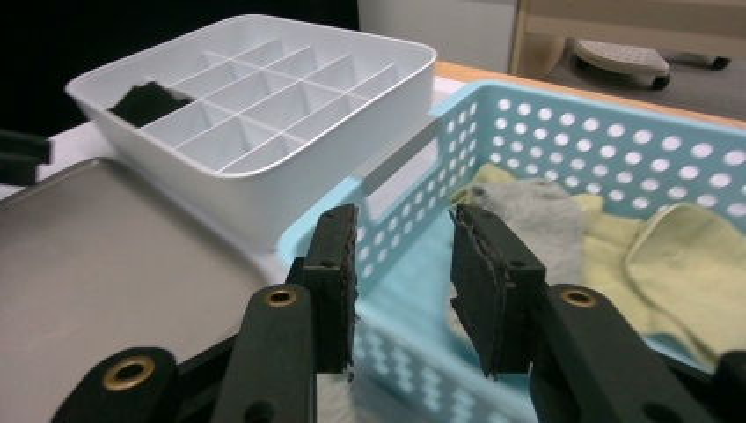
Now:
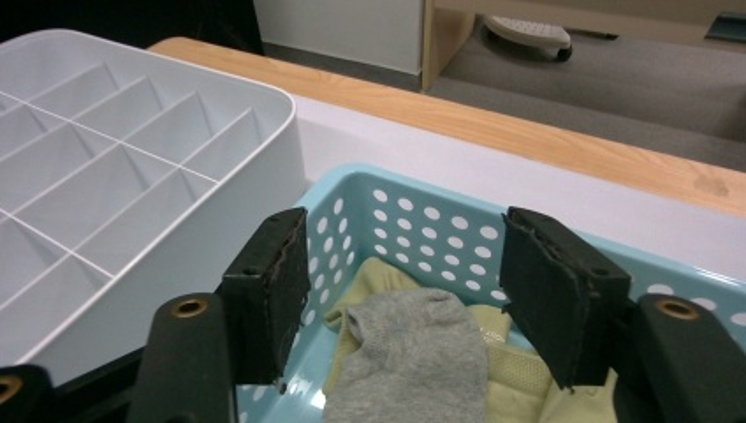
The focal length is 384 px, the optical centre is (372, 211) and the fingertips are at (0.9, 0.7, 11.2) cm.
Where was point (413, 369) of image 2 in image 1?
[526, 218]
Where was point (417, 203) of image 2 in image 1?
[535, 106]
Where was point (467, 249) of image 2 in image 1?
[570, 144]
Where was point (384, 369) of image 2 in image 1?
[502, 218]
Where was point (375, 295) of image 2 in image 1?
[493, 181]
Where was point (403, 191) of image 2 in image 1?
[525, 97]
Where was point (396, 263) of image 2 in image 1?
[507, 168]
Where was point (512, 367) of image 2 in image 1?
[605, 226]
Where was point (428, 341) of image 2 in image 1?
[537, 203]
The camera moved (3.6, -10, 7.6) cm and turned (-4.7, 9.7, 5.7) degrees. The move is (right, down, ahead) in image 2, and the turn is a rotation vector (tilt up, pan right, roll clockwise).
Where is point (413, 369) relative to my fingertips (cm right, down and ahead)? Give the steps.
Match in image 1: (526, 218)
Lens distortion: small
Without the rotation = (526, 218) rotated by (4.7, -9.7, -5.7) degrees = (454, 175)
Shift in y = 175 - 369 = -194 px
Pixels from centre = 175 - 211 = -36 px
Depth = (focal length · move down - pixels from centre · move ahead) / shift = (384 · (-10) - (-36) · 7.6) / (-194) = (-3840 - (-273.6)) / (-194) = -3566.4 / (-194) = 18.4 cm
Right of the camera = (x - centre x) · depth / focal length = (413 - 372) · 18.4 / 384 = 2.0 cm
Down from the camera = (y - centre y) · depth / focal length = (369 - 211) · 18.4 / 384 = 7.6 cm
Offset = (right, down, depth) - fingertips = (2.0, 7.6, 18.4) - (0.9, 0.7, 11.2) = (1.1, 6.9, 7.2) cm
If I closed now, would that point be between the fingertips? no
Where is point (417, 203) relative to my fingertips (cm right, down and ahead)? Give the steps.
Match in image 1: (535, 106)
Lens distortion: small
Without the rotation = (535, 106) rotated by (4.7, -9.7, -5.7) degrees = (454, 66)
Shift in y = 66 - 203 = -137 px
Pixels from centre = 66 - 211 = -145 px
Depth = (focal length · move down - pixels from centre · move ahead) / shift = (384 · (-10) - (-145) · 7.6) / (-137) = (-3840 - (-1102)) / (-137) = -2738 / (-137) = 20.0 cm
Right of the camera = (x - centre x) · depth / focal length = (417 - 372) · 20.0 / 384 = 2.3 cm
Down from the camera = (y - centre y) · depth / focal length = (203 - 211) · 20.0 / 384 = -0.4 cm
Offset = (right, down, depth) - fingertips = (2.3, -0.4, 20.0) - (0.9, 0.7, 11.2) = (1.4, -1.1, 8.8) cm
If I closed now, would that point be between the fingertips? no
